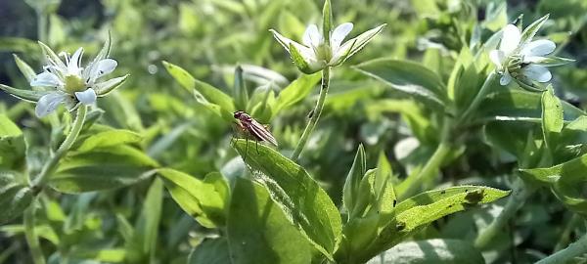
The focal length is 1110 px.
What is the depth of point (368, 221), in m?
0.14
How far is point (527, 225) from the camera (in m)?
0.18
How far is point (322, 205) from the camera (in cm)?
13.7
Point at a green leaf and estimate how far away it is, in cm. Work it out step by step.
Pixel: (295, 195)
Edge pixels: (241, 139), (337, 242)
Span in the image = √((337 − 241)² + (242 − 139)²) = 141 px
True span ≈ 1.7 cm
Depth = focal length × true span / span in the image = 1110 × 1.7 / 141 = 13.4 cm
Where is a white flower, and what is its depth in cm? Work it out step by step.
Pixel: (322, 49)
Edge pixels: (289, 52), (383, 27)
Span in the image = √((383 − 289)² + (52 − 27)²) = 97 px
True span ≈ 1.2 cm
Depth = focal length × true span / span in the image = 1110 × 1.2 / 97 = 13.7 cm
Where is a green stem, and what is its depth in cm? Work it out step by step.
Pixel: (314, 114)
Edge pixels: (295, 160), (329, 67)
Span in the image = √((329 − 295)² + (160 − 67)²) = 99 px
True span ≈ 1.2 cm
Depth = focal length × true span / span in the image = 1110 × 1.2 / 99 = 13.5 cm
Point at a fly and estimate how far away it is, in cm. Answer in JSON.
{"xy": [253, 129], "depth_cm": 14.0}
